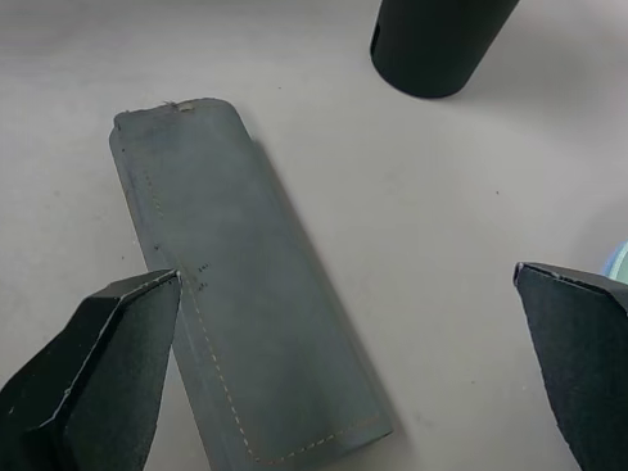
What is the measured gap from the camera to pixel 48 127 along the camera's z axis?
236 millimetres

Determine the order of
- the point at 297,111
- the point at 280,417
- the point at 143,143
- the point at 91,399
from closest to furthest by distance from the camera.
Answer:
1. the point at 91,399
2. the point at 280,417
3. the point at 143,143
4. the point at 297,111

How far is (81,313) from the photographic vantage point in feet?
0.240

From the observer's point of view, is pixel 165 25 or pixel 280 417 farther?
pixel 165 25

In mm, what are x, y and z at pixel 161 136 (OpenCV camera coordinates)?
(-65, -42, 211)

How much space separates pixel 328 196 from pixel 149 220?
86mm

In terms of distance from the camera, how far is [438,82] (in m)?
0.284

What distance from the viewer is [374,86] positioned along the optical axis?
28.7 cm

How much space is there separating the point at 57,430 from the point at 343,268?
171 mm

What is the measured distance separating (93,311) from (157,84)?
0.703ft

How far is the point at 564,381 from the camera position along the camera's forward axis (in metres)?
0.088

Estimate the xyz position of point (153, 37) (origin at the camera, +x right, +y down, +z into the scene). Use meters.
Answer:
(-0.091, -0.112, 0.279)

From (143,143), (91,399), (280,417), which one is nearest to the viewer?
(91,399)

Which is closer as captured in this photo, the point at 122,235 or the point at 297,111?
the point at 122,235

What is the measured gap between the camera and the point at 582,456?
82 mm

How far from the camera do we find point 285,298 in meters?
0.184

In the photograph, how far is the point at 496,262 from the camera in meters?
0.236

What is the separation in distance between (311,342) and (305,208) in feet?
0.252

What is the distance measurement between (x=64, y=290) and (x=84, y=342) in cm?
14.5

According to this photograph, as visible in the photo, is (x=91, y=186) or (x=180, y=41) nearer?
(x=91, y=186)

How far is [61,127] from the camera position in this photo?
0.777ft

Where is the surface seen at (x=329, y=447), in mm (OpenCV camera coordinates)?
(5, 67, 160)

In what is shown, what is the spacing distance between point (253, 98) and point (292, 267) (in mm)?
117
